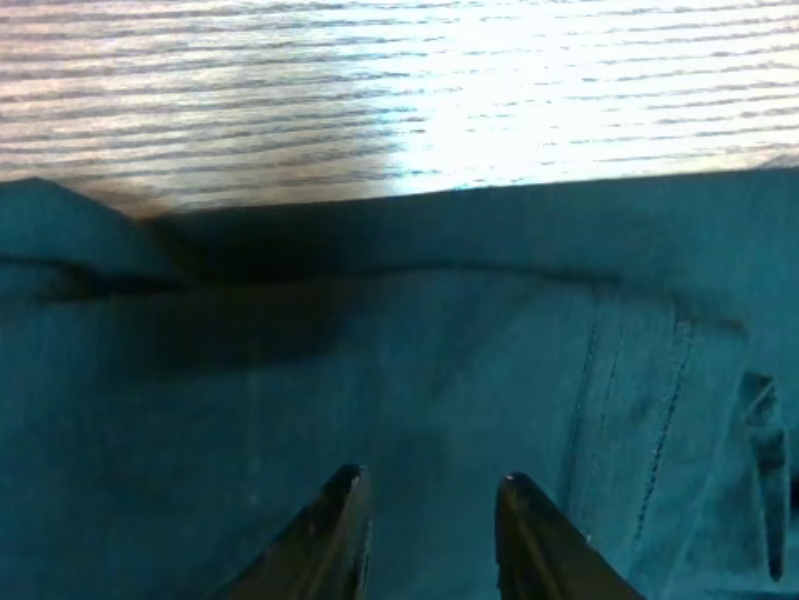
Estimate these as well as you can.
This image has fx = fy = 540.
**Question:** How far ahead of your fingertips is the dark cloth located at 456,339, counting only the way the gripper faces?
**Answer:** Roughly 68 mm ahead of the tips.

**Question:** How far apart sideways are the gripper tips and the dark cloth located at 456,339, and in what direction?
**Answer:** Roughly 6 mm to the right.

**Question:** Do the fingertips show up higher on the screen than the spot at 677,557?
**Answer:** Yes.

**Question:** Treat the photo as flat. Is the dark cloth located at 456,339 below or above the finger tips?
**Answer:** The dark cloth located at 456,339 appears above the finger tips in the photo.

